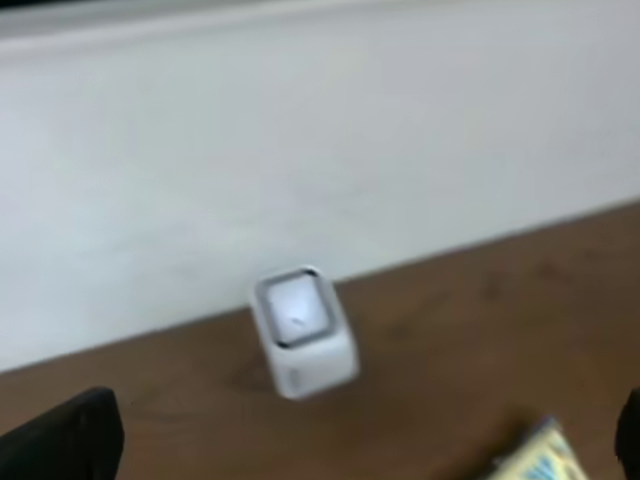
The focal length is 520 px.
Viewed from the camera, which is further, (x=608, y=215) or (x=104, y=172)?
(x=608, y=215)

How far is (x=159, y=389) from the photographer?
60.0 cm

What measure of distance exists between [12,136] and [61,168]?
46mm

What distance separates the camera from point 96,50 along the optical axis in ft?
1.428

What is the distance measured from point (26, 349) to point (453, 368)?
490 millimetres

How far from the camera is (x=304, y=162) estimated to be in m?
0.553

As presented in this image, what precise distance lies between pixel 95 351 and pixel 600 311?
2.039ft

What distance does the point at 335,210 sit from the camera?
0.606 meters

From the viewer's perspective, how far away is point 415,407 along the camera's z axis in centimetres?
55.6

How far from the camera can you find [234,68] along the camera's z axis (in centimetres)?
47.0

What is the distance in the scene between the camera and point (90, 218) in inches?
21.00

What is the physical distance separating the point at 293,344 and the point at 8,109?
1.089 ft

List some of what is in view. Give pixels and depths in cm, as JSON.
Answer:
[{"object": "barcode scanner", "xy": [301, 325], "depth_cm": 56.3}]

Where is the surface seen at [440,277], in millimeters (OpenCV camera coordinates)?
(162, 50, 684)

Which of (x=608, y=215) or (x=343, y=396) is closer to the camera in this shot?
(x=343, y=396)

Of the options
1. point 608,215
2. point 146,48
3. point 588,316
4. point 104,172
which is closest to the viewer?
point 146,48

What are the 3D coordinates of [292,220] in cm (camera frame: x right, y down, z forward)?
(-3.0, -2.3, 60.0)

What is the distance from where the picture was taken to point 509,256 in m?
0.704
